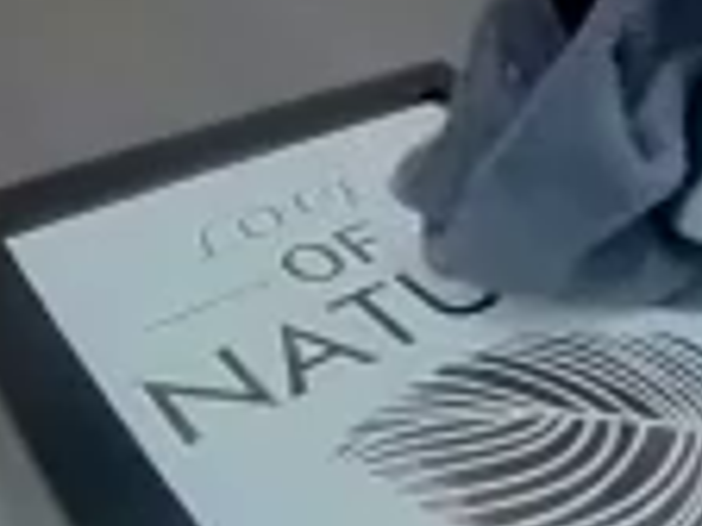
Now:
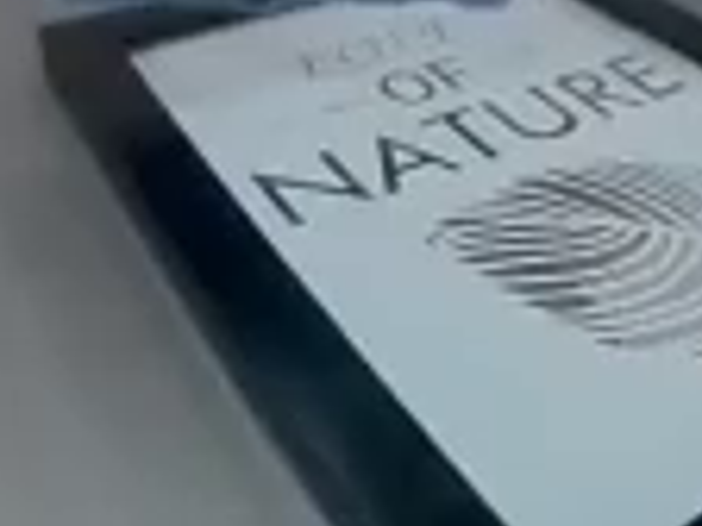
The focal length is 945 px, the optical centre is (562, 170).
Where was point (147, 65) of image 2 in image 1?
[26, 253]
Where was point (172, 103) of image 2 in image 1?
[51, 298]
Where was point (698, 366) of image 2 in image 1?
out of view
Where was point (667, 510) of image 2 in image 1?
out of view
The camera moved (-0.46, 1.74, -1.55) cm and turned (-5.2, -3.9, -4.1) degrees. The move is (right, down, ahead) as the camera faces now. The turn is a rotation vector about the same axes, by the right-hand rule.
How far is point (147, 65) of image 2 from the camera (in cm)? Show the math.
In image 1: (26, 253)
Lens distortion: too large to triangulate
Depth ≈ 21.3 cm
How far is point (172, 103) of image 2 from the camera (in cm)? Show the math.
In image 1: (51, 298)
Lens distortion: too large to triangulate
Depth ≈ 20.1 cm
